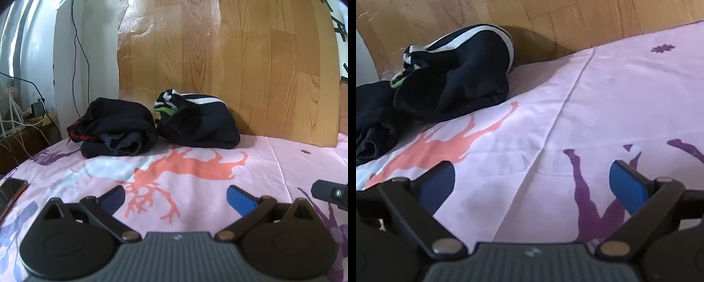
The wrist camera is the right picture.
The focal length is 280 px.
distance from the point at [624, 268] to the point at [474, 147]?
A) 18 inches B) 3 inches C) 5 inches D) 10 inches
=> D
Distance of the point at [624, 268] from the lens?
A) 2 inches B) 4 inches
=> A
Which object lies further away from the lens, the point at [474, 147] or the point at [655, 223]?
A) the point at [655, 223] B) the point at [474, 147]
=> B
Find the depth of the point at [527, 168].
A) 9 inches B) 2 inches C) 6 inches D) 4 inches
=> A
